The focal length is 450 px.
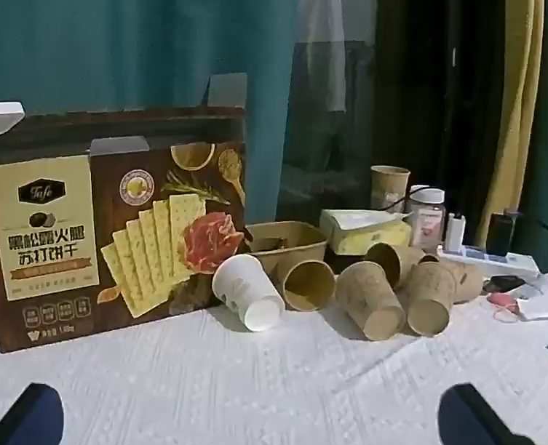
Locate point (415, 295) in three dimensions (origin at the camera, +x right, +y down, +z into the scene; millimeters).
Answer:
(178, 89, 537)

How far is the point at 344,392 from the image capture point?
1.412 ft

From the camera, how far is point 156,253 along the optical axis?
1.725 feet

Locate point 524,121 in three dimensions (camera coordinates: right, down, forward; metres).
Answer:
(0.689, -0.286, 1.072)

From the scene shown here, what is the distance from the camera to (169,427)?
0.36 meters

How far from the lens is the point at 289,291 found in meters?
0.64

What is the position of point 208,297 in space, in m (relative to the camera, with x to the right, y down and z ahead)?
(-0.087, 0.100, 0.587)

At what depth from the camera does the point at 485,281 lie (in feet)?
2.26

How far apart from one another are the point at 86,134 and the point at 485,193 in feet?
3.50

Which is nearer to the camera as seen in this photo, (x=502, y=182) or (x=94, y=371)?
(x=94, y=371)

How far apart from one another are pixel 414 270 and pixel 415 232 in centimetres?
24.1

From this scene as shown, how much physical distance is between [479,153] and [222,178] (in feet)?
3.05

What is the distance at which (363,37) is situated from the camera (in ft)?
4.69

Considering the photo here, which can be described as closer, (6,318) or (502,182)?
(6,318)

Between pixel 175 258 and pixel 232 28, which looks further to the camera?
pixel 232 28

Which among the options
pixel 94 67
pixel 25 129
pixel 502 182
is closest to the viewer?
pixel 25 129

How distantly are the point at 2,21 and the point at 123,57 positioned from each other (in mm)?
185

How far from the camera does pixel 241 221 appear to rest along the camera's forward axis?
0.59 metres

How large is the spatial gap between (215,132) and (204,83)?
0.14 meters

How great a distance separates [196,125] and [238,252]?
0.18 meters

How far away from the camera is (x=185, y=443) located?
1.138 feet

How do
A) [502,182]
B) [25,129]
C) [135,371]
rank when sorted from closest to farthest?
[25,129] → [135,371] → [502,182]

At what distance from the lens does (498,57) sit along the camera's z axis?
1090 millimetres
